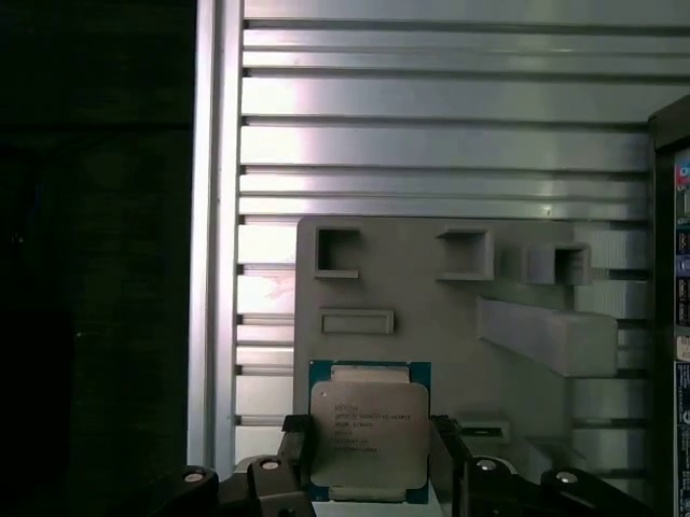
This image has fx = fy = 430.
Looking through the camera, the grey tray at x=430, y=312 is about 332 mm away.
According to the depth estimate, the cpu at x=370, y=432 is 152 mm from the camera.
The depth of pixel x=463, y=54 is 345 mm.
